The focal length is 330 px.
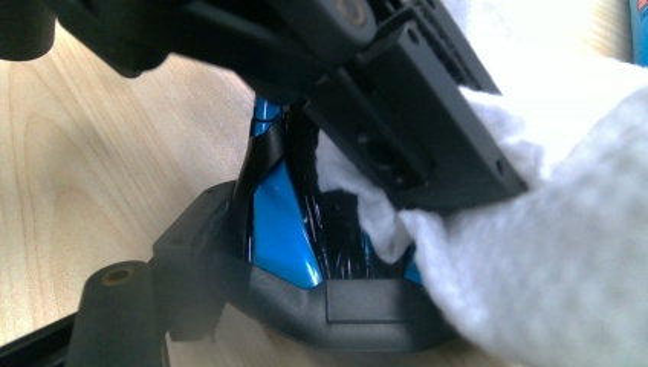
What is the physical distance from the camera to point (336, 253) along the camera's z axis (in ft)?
0.242

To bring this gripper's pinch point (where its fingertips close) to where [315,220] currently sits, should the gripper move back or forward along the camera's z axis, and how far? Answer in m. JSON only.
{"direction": "back", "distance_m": 0.034}

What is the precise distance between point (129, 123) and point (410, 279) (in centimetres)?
12.2

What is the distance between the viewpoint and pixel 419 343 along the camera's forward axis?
6.3 cm

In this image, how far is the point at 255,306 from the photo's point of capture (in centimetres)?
6.5

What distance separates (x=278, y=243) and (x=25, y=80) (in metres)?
0.153

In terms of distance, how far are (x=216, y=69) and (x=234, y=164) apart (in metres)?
0.053

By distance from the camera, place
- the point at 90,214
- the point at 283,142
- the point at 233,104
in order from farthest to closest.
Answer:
the point at 233,104
the point at 90,214
the point at 283,142

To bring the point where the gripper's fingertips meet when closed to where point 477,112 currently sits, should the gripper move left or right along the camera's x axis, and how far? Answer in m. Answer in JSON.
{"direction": "right", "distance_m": 0.017}

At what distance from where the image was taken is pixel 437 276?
0.205 feet

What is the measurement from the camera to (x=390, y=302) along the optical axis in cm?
6.7

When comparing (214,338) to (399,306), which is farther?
(214,338)

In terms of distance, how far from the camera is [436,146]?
0.051 meters

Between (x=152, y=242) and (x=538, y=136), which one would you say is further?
(x=152, y=242)

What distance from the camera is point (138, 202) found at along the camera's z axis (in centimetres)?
11.4

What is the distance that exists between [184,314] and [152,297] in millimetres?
13

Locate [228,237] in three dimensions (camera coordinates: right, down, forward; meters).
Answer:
(-0.022, 0.013, 0.076)

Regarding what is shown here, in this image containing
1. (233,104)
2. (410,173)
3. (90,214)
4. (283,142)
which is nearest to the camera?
(410,173)

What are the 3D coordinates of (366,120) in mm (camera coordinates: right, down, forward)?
(6, -9, 49)

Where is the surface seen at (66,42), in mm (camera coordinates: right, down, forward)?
(-124, -68, 159)

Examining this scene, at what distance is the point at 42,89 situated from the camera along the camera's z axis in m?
0.143

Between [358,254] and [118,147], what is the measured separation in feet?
0.344

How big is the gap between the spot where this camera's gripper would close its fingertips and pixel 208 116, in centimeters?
6.7

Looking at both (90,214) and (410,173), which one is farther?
(90,214)

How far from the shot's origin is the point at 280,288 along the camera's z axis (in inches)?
2.64

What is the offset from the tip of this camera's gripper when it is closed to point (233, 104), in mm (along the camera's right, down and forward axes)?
(-46, -38, 23)

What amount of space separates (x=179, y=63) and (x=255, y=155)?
9.1cm
